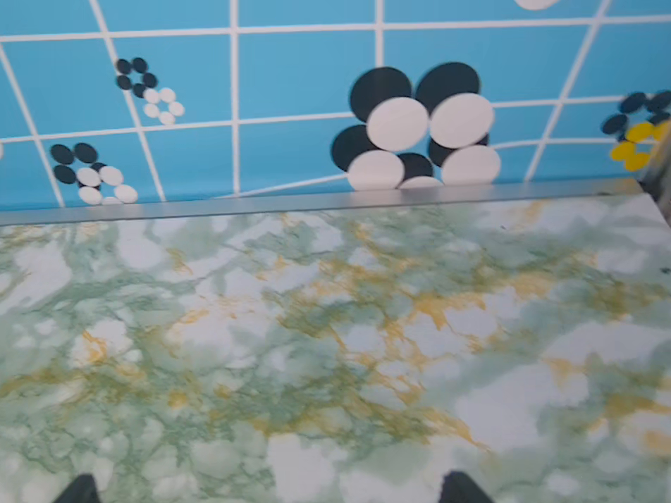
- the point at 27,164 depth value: 0.46 m.
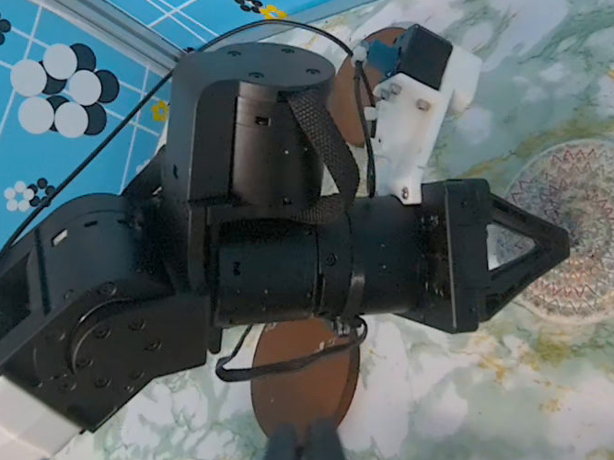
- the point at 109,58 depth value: 0.88 m.
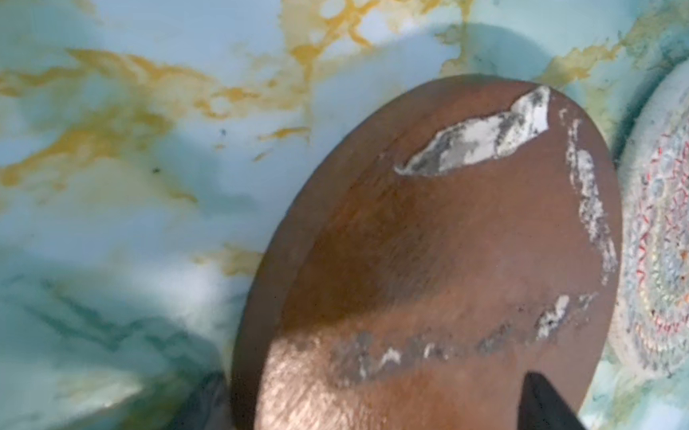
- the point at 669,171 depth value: 0.17 m.
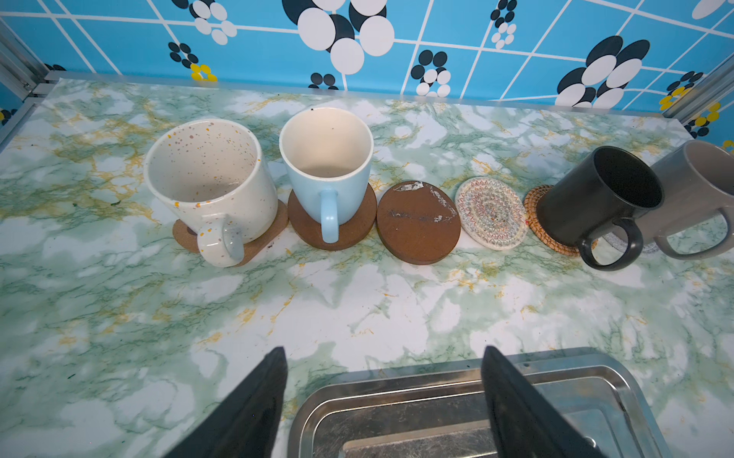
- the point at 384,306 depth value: 0.28 m.
